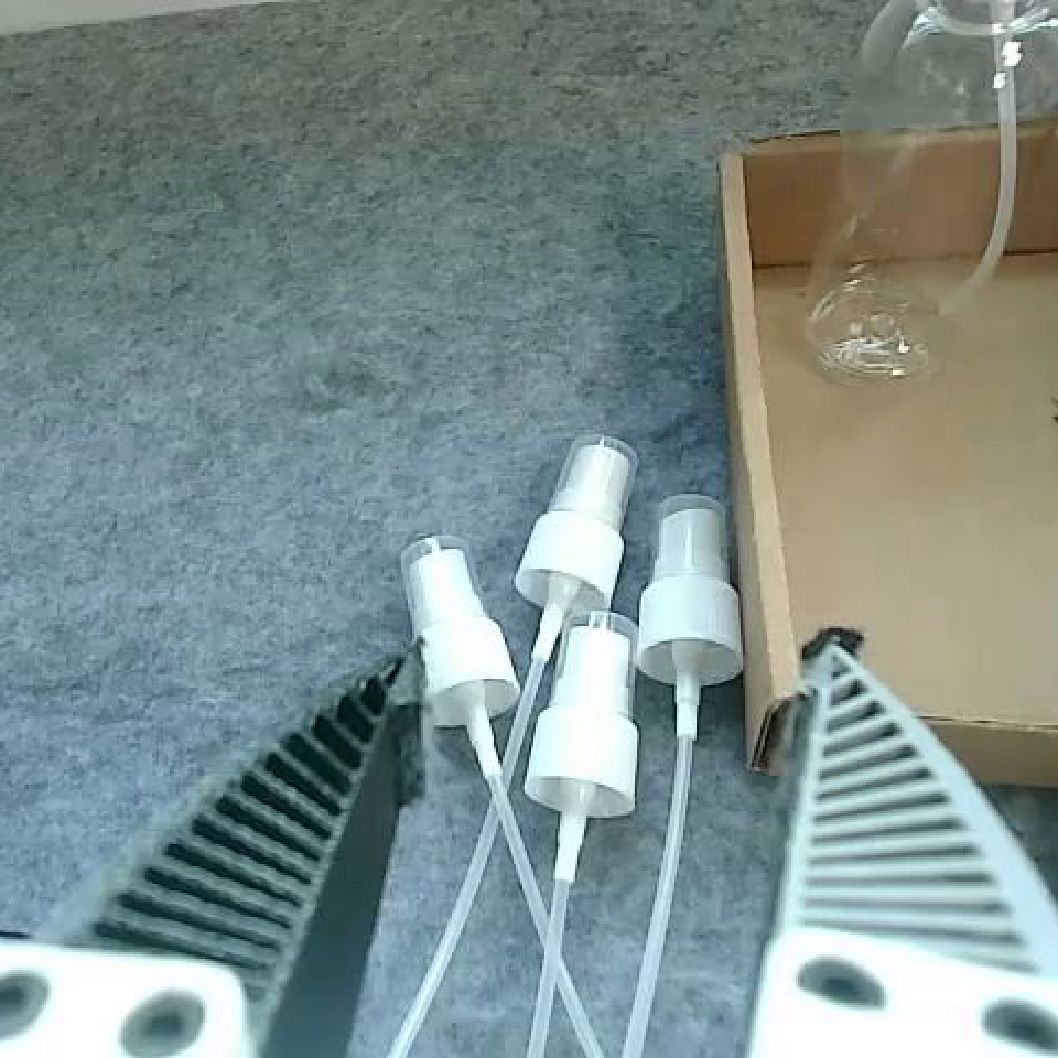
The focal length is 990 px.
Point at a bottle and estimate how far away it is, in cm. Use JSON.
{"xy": [904, 254], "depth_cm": 24.2}
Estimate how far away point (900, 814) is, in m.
0.09
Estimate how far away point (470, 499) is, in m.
0.26
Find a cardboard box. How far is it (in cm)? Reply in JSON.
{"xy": [959, 519], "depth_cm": 23.6}
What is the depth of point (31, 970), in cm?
7.7
